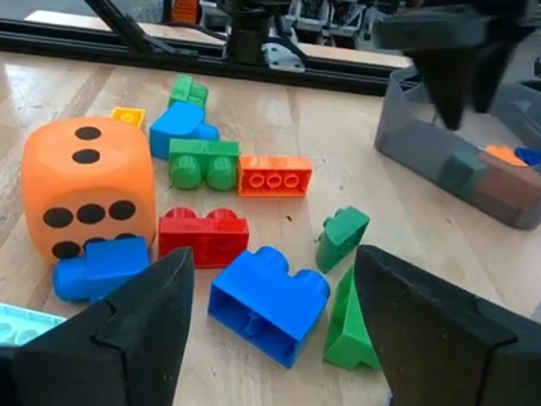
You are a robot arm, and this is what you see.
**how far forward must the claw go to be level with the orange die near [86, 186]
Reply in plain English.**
Counting only the direction the gripper points, the orange die near [86, 186] is ahead of the jaw tips by 0.133 metres.

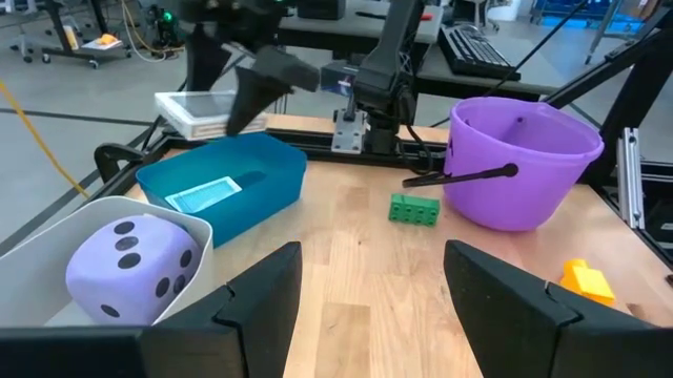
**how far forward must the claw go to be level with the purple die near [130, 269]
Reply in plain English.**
Counting only the direction the gripper points, the purple die near [130, 269] is ahead of the jaw tips by 0.135 metres.

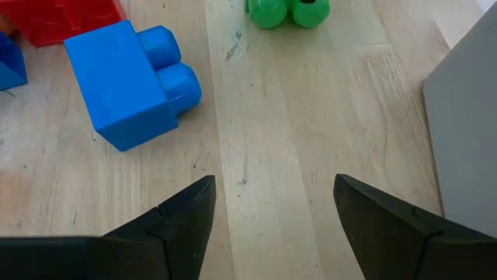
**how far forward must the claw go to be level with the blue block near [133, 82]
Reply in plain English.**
Counting only the direction the gripper points, the blue block near [133, 82] is ahead of the jaw tips by 0.041 metres.

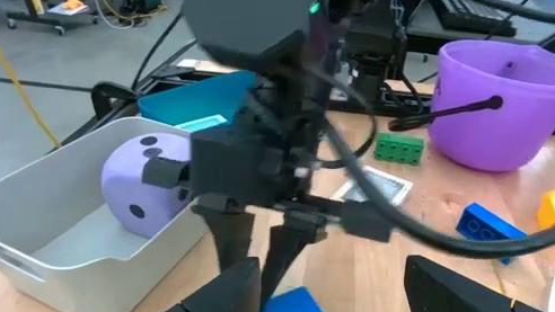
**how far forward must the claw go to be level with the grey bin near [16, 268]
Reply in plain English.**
Counting only the direction the gripper points, the grey bin near [16, 268] is ahead of the jaw tips by 0.143 metres.

